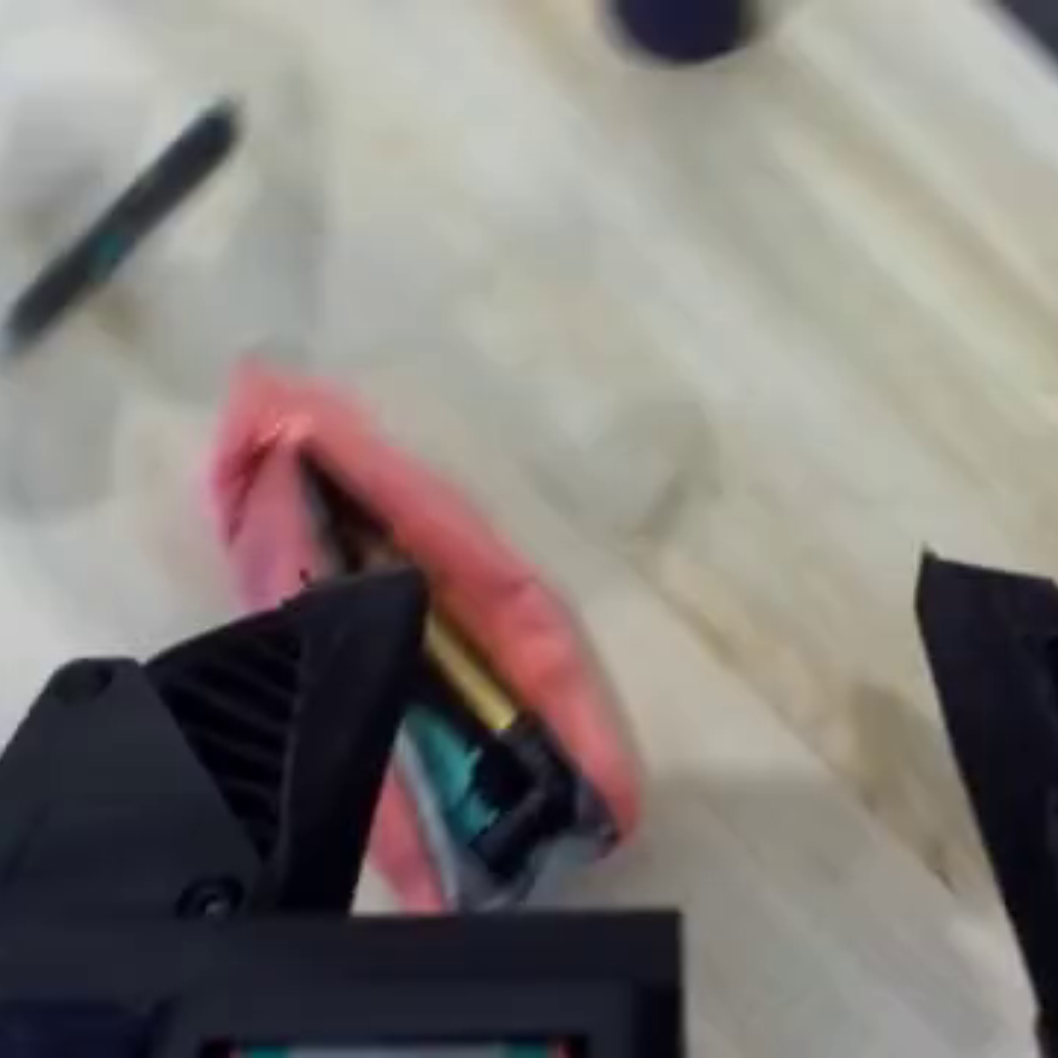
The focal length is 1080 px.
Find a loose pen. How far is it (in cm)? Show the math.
Pixel: (124, 218)
Edge pixels: (4, 345), (238, 110)
Apparent span = sqrt((238 - 4)**2 + (345 - 110)**2) = 332 px
Real span ~ 14.4 cm
Depth = focal length * real span / apparent span = 1080 * 14.4 / 332 = 46.8 cm
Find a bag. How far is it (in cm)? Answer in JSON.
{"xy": [518, 612], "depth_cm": 38.1}
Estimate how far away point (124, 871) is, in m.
0.111
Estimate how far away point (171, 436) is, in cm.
45.8
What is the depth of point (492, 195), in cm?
48.9
